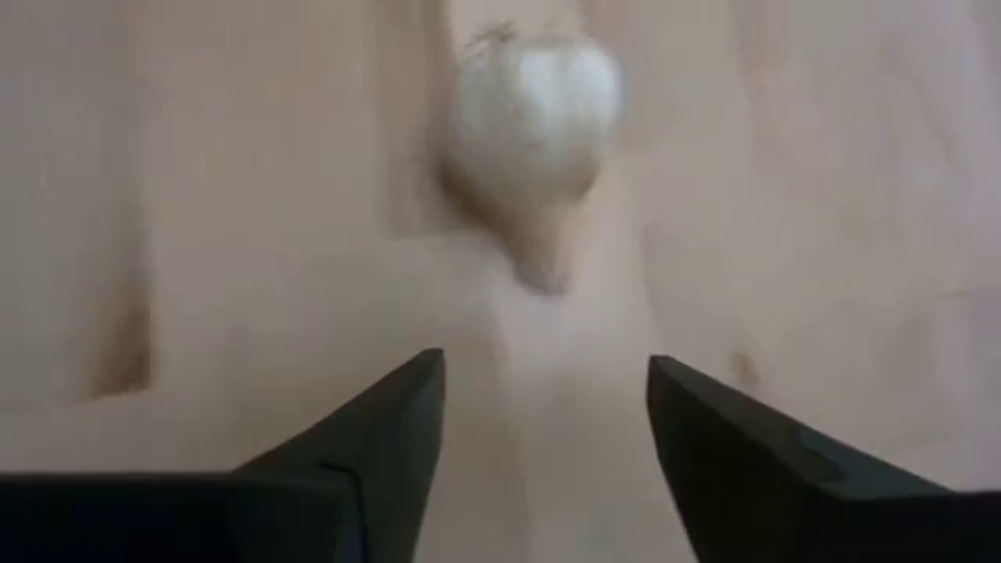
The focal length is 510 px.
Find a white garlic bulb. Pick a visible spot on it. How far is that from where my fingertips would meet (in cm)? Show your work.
Where the fingertips would meet: at (552, 370), depth ≈ 10.9 cm
White garlic bulb: at (534, 103), depth ≈ 11.2 cm
Forward = object depth − fingertip depth = 11.2 − 10.9 = 0.3 cm
Right of the fingertips ≈ -0.4 cm
Down from the fingertips ≈ -5.9 cm
Straight-line distance = √(forward² + right² + down²) = √(0.3² + (-0.4)² + (-5.9)²) = 5.9 cm
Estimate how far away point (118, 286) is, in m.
0.141
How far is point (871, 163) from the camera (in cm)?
16.9
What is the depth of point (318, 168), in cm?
15.1
